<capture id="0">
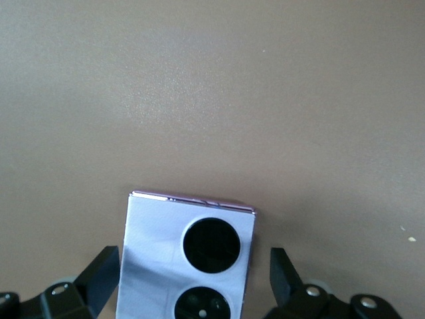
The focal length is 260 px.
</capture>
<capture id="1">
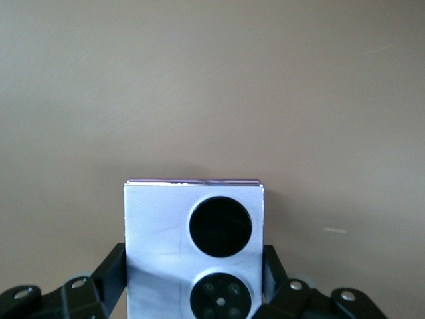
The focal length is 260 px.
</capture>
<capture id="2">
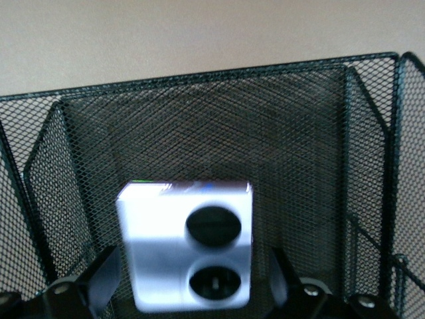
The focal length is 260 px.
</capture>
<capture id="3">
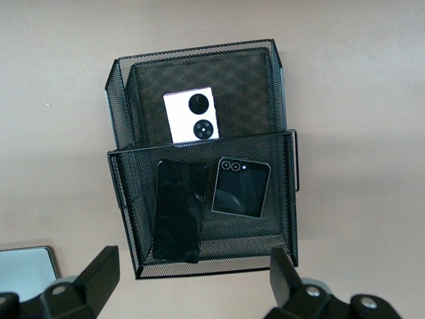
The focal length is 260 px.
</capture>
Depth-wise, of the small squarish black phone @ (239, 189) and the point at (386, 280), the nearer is the small squarish black phone @ (239, 189).
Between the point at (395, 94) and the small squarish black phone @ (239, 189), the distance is 34.7 cm.
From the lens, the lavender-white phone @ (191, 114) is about 39.4 cm away.
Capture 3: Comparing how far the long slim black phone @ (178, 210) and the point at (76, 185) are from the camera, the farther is the point at (76, 185).
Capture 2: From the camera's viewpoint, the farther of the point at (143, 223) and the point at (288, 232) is the point at (288, 232).
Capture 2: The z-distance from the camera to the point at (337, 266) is 25.2 cm.
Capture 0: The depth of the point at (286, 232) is 16.0 cm.
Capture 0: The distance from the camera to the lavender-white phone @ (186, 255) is 14.5 cm.
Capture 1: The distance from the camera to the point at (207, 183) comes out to 13.8 cm.
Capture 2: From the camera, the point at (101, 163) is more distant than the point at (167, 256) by 7.5 cm.
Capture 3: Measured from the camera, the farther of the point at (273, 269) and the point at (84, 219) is the point at (84, 219).
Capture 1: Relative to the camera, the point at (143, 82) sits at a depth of 18.9 cm.
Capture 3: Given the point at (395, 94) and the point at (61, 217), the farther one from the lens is the point at (61, 217).
